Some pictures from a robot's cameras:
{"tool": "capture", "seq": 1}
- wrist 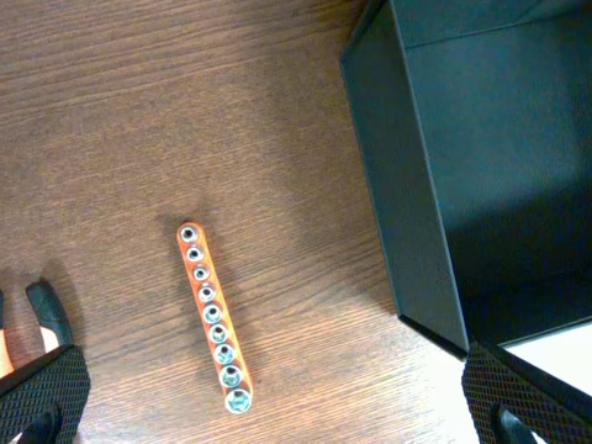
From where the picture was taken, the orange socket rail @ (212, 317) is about 24 centimetres away.
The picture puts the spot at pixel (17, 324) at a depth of 25 centimetres.
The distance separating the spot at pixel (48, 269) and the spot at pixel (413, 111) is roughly 24 centimetres.
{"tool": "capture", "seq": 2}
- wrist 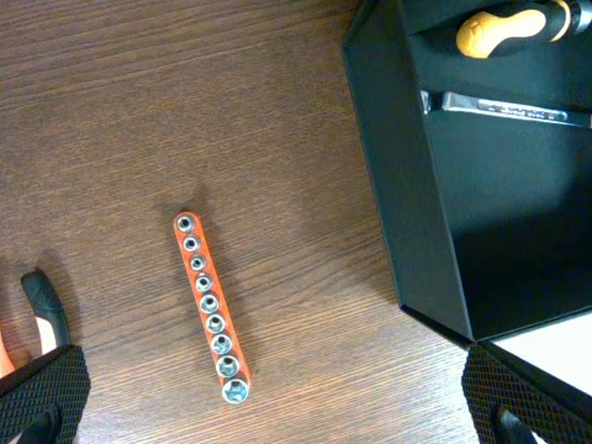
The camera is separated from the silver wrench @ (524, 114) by 27 centimetres.
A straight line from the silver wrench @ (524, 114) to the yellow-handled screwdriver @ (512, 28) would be 6 centimetres long.
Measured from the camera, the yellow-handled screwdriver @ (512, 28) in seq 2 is 25 centimetres away.
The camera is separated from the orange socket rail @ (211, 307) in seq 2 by 24 centimetres.
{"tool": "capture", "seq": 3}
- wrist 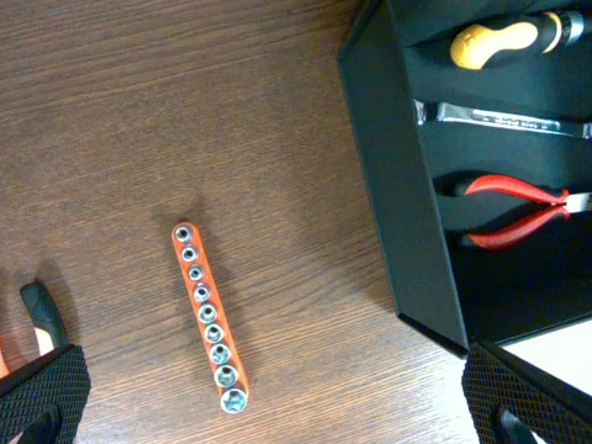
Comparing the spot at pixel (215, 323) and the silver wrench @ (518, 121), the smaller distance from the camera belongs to the spot at pixel (215, 323).
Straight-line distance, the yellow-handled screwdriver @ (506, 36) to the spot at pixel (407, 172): 12 centimetres.
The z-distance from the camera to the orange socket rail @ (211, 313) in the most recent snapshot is 24 centimetres.
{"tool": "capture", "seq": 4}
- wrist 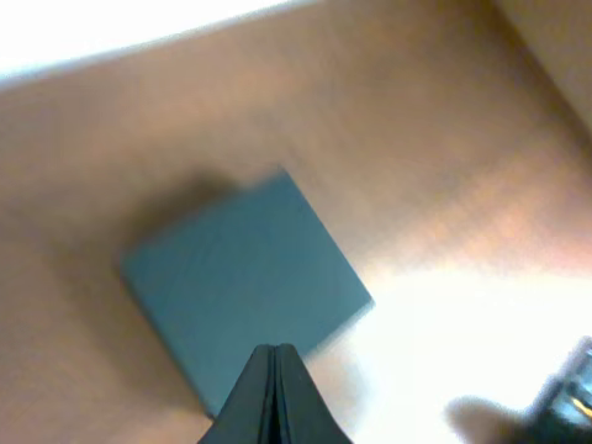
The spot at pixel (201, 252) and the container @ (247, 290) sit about 6 centimetres from each other.
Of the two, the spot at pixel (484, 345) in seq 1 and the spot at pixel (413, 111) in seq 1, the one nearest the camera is the spot at pixel (484, 345) in seq 1.
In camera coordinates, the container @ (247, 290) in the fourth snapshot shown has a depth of 40 centimetres.
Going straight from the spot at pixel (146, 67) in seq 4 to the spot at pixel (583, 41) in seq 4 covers 83 centimetres.
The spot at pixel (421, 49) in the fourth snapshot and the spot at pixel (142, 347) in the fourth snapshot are 68 centimetres apart.
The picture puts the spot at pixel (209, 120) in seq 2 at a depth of 26 centimetres.
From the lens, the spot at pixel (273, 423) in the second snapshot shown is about 27 centimetres away.
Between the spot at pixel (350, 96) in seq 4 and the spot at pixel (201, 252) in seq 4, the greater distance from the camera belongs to the spot at pixel (350, 96) in seq 4.
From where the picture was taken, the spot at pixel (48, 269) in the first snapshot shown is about 25 centimetres away.
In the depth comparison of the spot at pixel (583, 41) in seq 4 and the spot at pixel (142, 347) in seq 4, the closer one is the spot at pixel (142, 347) in seq 4.
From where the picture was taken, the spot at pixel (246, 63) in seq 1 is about 26 centimetres away.
